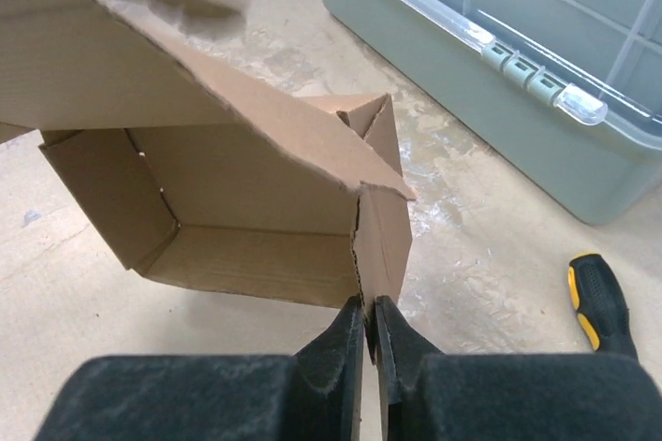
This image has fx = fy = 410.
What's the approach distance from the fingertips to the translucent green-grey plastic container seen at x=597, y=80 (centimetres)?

12.0

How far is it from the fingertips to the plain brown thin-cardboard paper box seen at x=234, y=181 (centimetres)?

13.2

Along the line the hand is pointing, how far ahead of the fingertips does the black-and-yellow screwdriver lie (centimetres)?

5.3

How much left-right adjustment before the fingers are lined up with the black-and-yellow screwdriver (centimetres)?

right by 13.8

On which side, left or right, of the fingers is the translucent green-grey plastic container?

right

